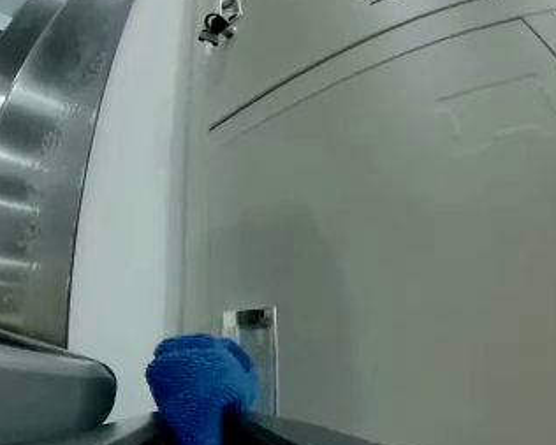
measured depth of the point at <416, 255> (meters) ... 0.130
the point at <403, 220> camera distance (meters) ... 0.138
farthest of the point at <166, 363> and the point at <95, 155> ... point at <95, 155>
estimated depth of the point at <391, 444> (meters) ... 0.099
depth to the point at <447, 379> (meters) ... 0.101
dist the point at <447, 379> to the point at <359, 400> (meters) ... 0.043
